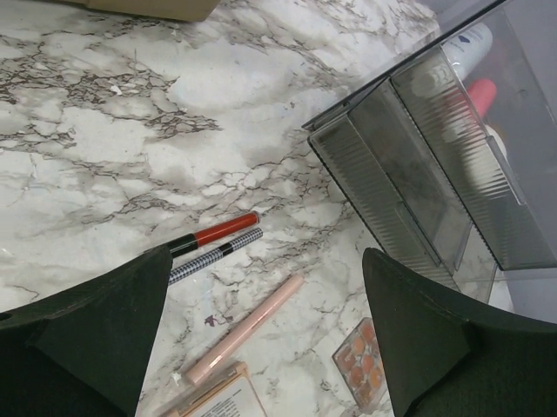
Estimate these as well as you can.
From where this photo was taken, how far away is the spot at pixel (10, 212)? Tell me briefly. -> 20.8 centimetres or so.
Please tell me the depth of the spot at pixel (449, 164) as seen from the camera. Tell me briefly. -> Looks like 32.1 centimetres.
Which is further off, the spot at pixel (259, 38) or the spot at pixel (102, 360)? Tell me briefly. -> The spot at pixel (259, 38), by depth.
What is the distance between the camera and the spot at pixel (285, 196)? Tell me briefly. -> 34.7 centimetres.
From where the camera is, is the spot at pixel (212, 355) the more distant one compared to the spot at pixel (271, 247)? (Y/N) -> N
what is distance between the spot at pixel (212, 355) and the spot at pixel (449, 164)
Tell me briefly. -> ~26.9 centimetres
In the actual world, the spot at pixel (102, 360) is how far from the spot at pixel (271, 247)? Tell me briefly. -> About 23.3 centimetres.
